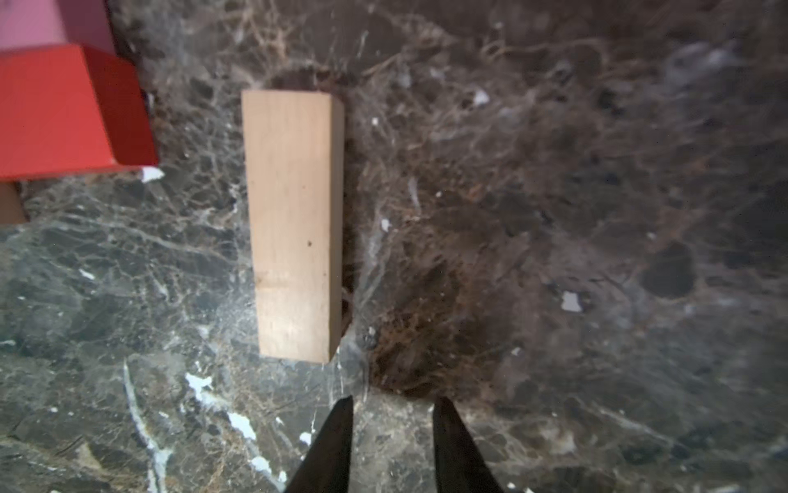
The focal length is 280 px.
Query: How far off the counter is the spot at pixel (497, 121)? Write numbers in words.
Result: zero centimetres
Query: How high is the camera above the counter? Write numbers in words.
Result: nine centimetres
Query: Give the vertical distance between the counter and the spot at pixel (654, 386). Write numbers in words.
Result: zero centimetres
